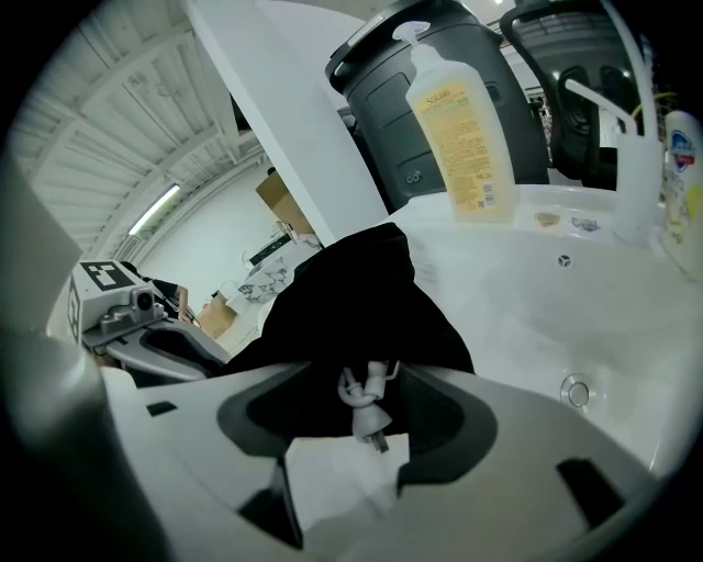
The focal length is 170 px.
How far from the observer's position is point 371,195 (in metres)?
0.57

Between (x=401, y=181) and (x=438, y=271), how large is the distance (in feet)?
1.48

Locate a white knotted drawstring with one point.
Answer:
(365, 401)

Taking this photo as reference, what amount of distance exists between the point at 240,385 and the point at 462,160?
297 millimetres

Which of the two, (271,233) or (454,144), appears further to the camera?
(271,233)

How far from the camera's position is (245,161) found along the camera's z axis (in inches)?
108.21

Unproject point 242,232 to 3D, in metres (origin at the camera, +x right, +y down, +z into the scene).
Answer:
(-2.495, -1.094, 3.178)

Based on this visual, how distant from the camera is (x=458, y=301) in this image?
20.0 cm

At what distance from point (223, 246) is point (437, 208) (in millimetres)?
4200

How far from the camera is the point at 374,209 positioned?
0.59 m

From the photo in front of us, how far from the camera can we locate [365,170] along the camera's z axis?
0.54 m

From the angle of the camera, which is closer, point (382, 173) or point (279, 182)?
point (382, 173)

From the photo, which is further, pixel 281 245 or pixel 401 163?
pixel 281 245

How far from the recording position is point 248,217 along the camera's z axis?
315.5 centimetres

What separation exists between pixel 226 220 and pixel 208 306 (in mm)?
1891

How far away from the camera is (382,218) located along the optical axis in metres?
0.62

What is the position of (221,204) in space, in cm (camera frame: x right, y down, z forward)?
(-292.6, -168.5, 285.8)

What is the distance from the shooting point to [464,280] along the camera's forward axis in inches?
8.52
